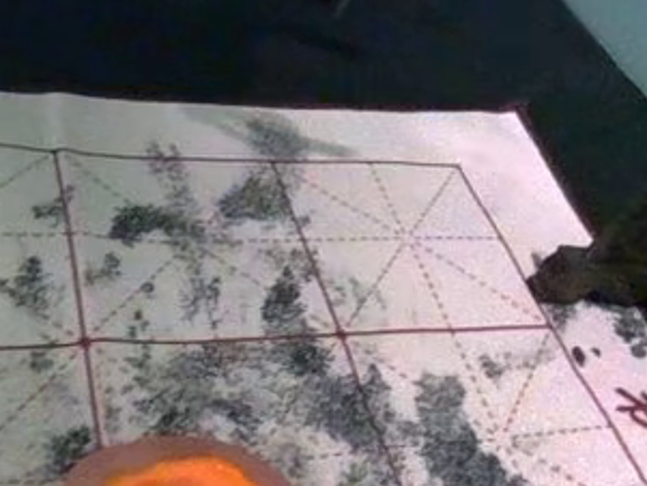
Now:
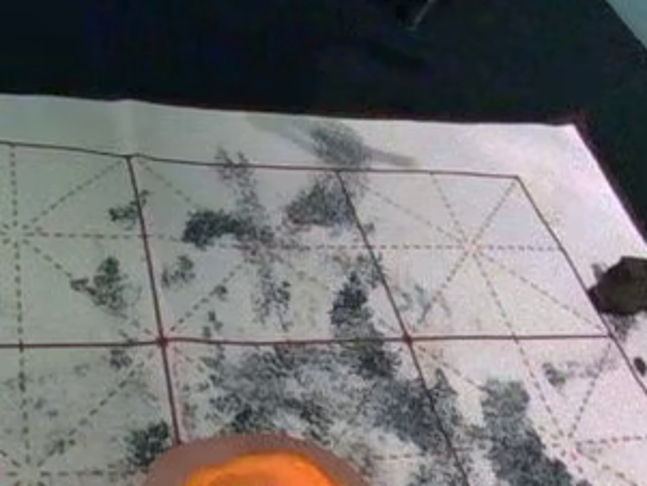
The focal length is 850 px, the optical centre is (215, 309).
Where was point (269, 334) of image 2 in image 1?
[198, 332]
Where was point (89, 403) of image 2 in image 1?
[6, 408]
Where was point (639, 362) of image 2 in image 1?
[577, 352]
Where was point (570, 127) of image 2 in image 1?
[511, 114]
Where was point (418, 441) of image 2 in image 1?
[349, 439]
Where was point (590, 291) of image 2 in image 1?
[528, 281]
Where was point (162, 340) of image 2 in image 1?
[85, 341]
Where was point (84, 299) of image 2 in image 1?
[4, 301]
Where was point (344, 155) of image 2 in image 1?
[280, 146]
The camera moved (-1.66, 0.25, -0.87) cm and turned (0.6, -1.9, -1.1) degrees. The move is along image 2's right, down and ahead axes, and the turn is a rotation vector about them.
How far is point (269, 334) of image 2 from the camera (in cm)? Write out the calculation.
Same point in image 1: (198, 332)
Lens distortion: small
Corrected for the turn = (198, 332) rotated by (-0.6, 1.9, 1.1) degrees = (226, 341)
Parallax in x = 226 - 269 = -43 px
Pixels from centre = 226 - 215 = 11 px
Depth = (focal length * move right - pixels from centre * move ahead) / parallax = (850 * (-1.66) - 11 * (-0.87)) / (-43) = (-1411 - (-9.57)) / (-43) = -1401.43 / (-43) = 32.6 cm
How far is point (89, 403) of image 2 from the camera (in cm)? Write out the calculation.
Same point in image 1: (6, 408)
Lens distortion: small
Corrected for the turn = (6, 408) rotated by (-0.6, 1.9, 1.1) degrees = (33, 413)
Parallax in x = 33 - 89 = -56 px
Pixels from centre = 33 - 215 = -182 px
Depth = (focal length * move right - pixels from centre * move ahead) / parallax = (850 * (-1.66) - (-182) * (-0.87)) / (-56) = (-1411 - 158.34) / (-56) = -1569.34 / (-56) = 28.0 cm
